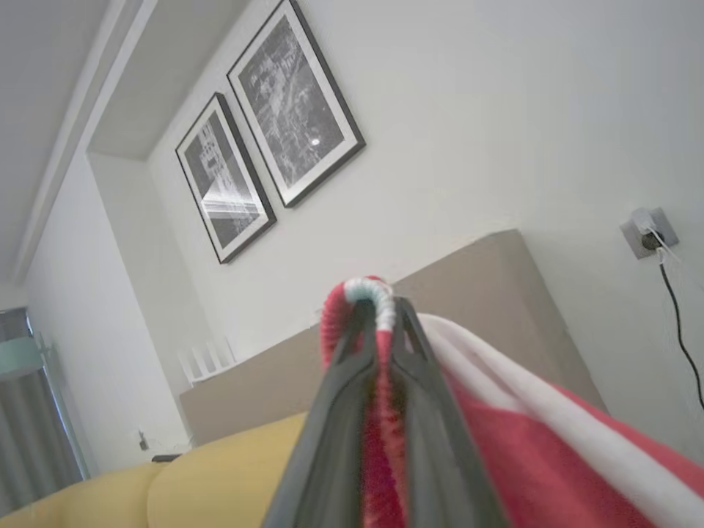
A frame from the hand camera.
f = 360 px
the spot at (543, 338) distance to camera - 2.2 feet
depth reading for the spot at (54, 414) - 8.9 feet
sensor-to-spot at (68, 457) distance - 8.7 feet
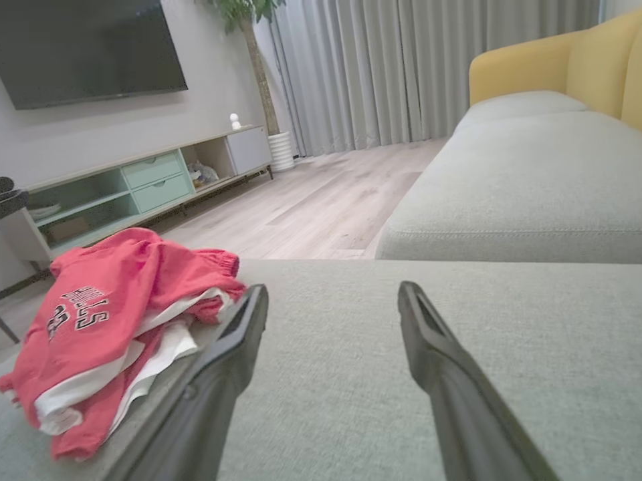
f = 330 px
the spot at (183, 321) distance to camera - 1.1 feet
depth reading for the TV cabinet at pixel (134, 187) - 6.6 feet
sensor-to-spot at (273, 210) distance - 7.1 feet
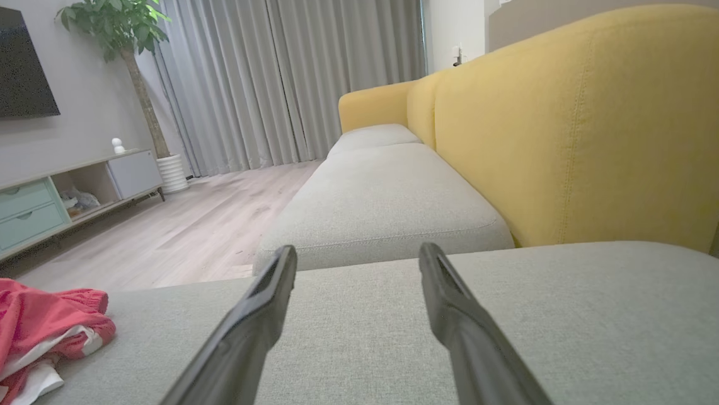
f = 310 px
the mustard-yellow upholstered backrest at pixel (585, 121) distance to camera - 1.6 feet
depth reading for the white ribbed pot at pixel (172, 172) - 10.1 feet
sensor-to-spot at (234, 363) distance - 0.2 feet
